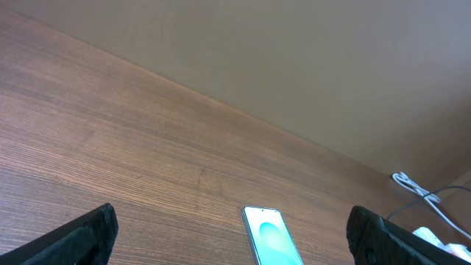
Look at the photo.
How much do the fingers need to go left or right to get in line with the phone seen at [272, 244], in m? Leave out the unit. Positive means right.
+0.050
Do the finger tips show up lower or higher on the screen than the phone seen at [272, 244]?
higher
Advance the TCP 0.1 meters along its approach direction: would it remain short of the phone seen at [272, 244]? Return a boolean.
true
